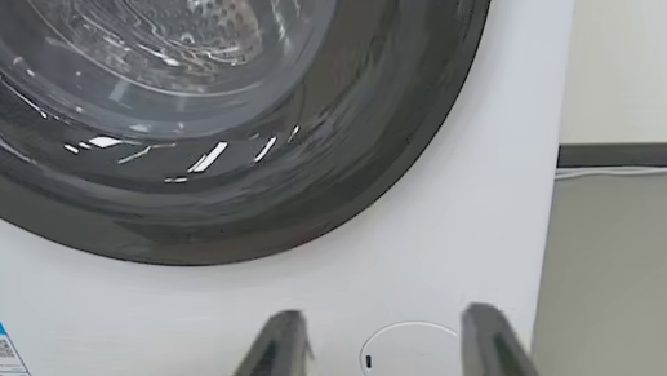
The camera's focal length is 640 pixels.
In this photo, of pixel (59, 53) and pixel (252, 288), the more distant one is pixel (252, 288).
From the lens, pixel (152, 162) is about 515 mm away.
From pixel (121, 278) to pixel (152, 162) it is 142 mm.
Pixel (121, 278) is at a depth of 597 mm.
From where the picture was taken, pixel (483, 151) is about 480 mm away.
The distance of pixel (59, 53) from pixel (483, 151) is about 333 mm.
